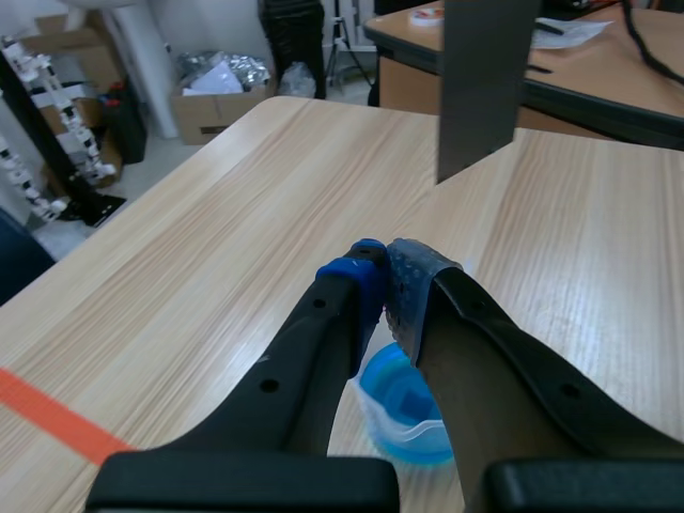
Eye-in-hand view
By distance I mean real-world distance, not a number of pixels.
The estimated distance from point (580,179) to point (18,105) is 177 centimetres.
The estimated depth of point (258,20) from the camera is 229 centimetres.
Of point (18,105) and point (580,179), the shallower in depth is point (580,179).
Seen from the camera, point (251,215) lies at a depth of 47 centimetres.
